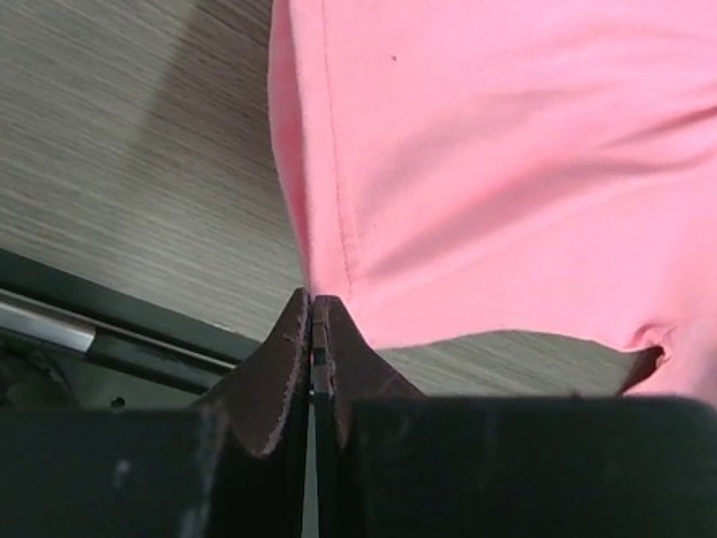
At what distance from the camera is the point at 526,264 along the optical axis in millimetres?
368

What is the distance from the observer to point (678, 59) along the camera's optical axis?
355 millimetres

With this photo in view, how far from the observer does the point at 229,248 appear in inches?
11.90

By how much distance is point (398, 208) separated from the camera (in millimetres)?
312

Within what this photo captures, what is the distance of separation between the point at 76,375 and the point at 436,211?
0.19m

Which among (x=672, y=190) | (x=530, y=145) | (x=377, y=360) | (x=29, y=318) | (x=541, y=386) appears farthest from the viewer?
(x=541, y=386)

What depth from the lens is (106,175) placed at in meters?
0.27

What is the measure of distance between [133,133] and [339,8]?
106 mm

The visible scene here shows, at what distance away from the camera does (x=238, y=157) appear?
293mm

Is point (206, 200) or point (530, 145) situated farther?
point (530, 145)

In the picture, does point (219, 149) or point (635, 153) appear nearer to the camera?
point (219, 149)

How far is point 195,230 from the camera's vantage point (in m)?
0.29

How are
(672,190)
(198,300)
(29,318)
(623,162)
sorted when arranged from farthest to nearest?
(672,190)
(623,162)
(198,300)
(29,318)

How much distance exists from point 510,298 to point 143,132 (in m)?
0.22

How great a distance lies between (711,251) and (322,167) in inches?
11.48

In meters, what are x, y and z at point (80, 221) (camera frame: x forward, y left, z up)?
(0.268, 0.120, 0.021)

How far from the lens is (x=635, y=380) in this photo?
0.46 metres

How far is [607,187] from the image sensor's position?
0.37 meters

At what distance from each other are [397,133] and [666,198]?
19.5 cm

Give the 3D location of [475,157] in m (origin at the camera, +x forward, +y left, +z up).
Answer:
(0.325, -0.059, 0.057)

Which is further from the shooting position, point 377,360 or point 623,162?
point 623,162

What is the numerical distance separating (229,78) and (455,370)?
213 millimetres

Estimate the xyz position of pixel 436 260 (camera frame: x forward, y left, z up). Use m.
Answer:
(0.329, -0.040, 0.005)
